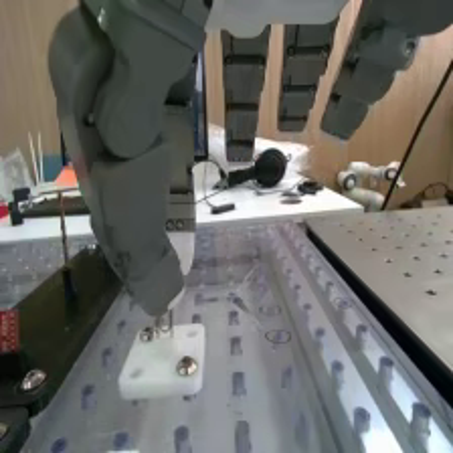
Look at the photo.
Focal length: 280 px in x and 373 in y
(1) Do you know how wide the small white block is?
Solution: roughly 4.0 cm
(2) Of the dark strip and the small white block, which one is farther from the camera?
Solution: the dark strip
